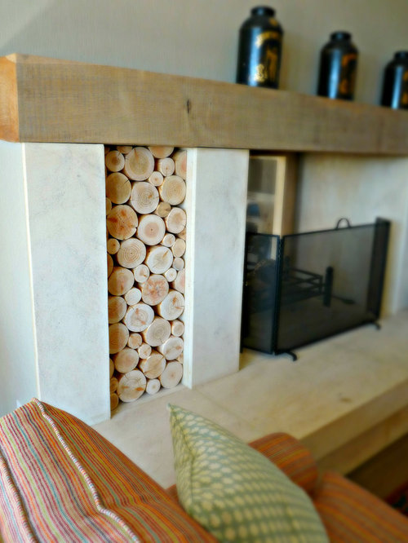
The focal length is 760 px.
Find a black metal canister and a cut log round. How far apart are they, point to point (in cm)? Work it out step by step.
Black metal canister: pixel (259, 49), depth ≈ 265.8 cm
Cut log round: pixel (121, 222), depth ≈ 243.4 cm
Difference in the image plane ≈ 76.9 cm
Depth difference = 265.8 - 243.4 = 22.4 cm
Straight-line distance = √(difference in the image plane² + depth difference²) = √(76.9² + 22.4²) = 80.1 cm
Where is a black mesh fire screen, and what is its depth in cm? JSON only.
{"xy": [311, 284], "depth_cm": 306.4}
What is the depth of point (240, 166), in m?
2.636
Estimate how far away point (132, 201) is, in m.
2.442
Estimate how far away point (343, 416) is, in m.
2.630
